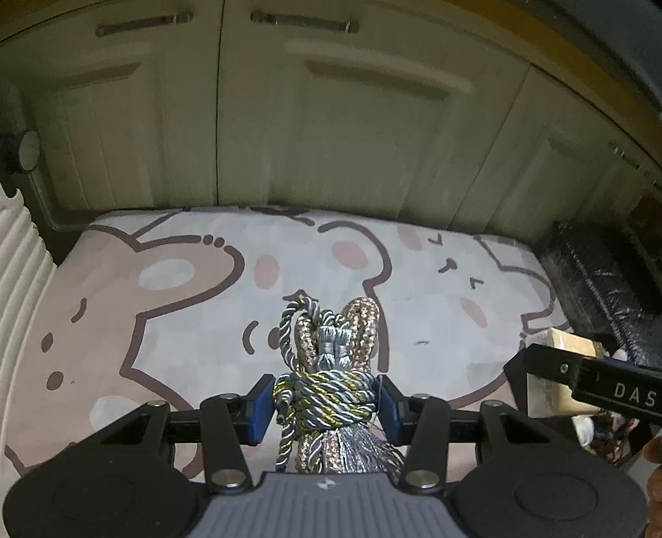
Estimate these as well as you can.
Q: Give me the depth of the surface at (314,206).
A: 44.9 cm
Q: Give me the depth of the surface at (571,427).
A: 22.9 cm
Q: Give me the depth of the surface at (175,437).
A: 8.5 cm
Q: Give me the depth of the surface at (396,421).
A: 9.8 cm
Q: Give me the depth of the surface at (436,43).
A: 28.2 cm
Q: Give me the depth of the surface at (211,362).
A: 27.7 cm
